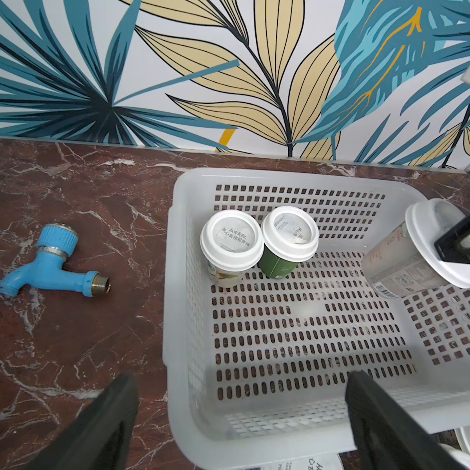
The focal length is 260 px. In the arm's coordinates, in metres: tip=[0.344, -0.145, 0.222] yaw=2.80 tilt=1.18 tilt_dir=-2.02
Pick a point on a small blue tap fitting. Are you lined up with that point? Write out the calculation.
Small blue tap fitting: at (48, 268)
Spot straight below the gripper: (203, 422)
Gap right in the picture ≈ -0.173 m
Gap up in the picture ≈ 0.139 m
Picture right, in the arm's axes = (cos(yaw), sin(yaw)) = (cos(2.80), sin(2.80)) = (-0.942, 0.335)
Picture up, in the arm's axes = (-sin(yaw), cos(yaw)) = (-0.335, -0.942)
Move = gap right × picture right + gap up × picture up = -0.173 × (-0.942, 0.335) + 0.139 × (-0.335, -0.942) = (0.116, -0.189) m
New position = tip + move = (0.344, -0.145) + (0.116, -0.189) = (0.460, -0.334) m
Distance to move = √(0.116² + (-0.189)²) = 0.222 m
Lined up (within 0.02 m)? 0.222 ≥ 0.02, so no
